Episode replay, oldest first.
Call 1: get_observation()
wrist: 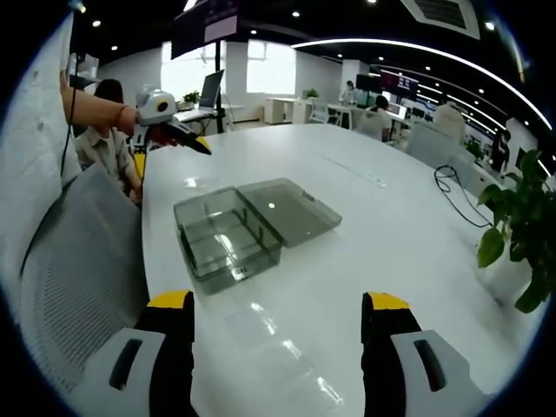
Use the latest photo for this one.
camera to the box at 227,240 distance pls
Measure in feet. 0.9 feet.
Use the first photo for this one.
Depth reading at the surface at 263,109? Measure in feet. 15.3 feet.
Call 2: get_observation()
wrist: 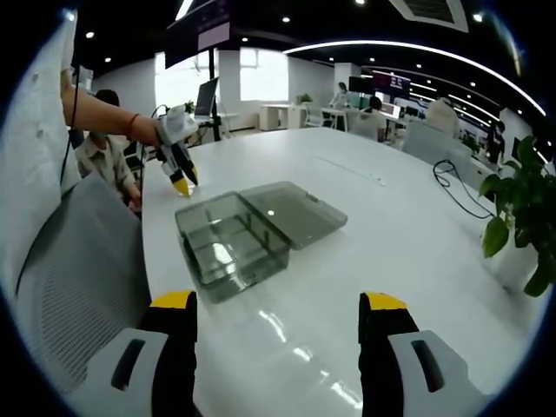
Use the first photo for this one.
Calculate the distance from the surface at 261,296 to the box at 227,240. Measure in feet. 0.4 feet.
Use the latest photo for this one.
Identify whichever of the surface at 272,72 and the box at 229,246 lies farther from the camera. The surface at 272,72.
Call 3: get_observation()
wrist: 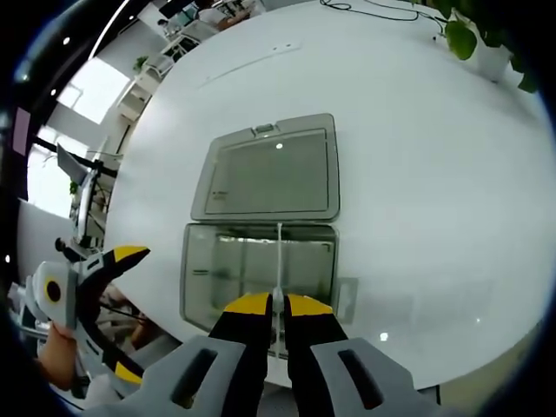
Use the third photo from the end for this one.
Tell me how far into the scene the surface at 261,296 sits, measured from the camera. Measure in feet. 0.7 feet.
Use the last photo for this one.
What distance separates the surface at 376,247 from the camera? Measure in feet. 0.5 feet.
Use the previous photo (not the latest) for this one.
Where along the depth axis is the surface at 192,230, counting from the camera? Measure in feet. 1.0 feet.
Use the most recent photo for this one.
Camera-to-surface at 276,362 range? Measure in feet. 0.5 feet.
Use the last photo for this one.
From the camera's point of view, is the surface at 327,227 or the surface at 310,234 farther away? The surface at 310,234.
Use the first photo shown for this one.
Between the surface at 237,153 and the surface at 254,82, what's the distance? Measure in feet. 16.1 feet.
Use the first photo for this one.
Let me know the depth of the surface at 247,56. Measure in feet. 11.7 feet.
